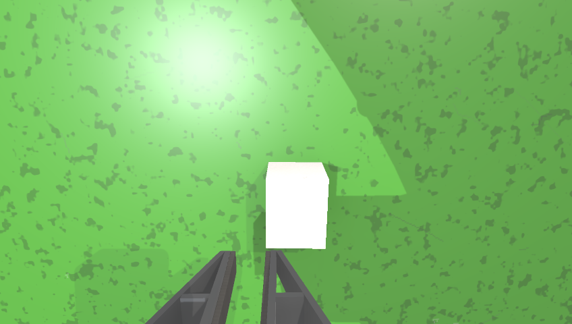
- How far away from the viewer does the block at (296, 205) sit?
A. 1.8 inches
B. 5.2 inches
C. 3.0 inches
- B
- please estimate depth for point (511, 33)
A. 5.5 inches
B. 11.1 inches
- A
- Report the depth value at point (558, 56).
A. 5.6 inches
B. 3.8 inches
- A
- Point (537, 66) is how far from the block at (296, 205)?
A. 1.2 inches
B. 4.6 inches
C. 2.4 inches
D. 9.1 inches
- B
- Please give distance of point (377, 179) from point (164, 146).
A. 1.8 inches
B. 3.8 inches
- B
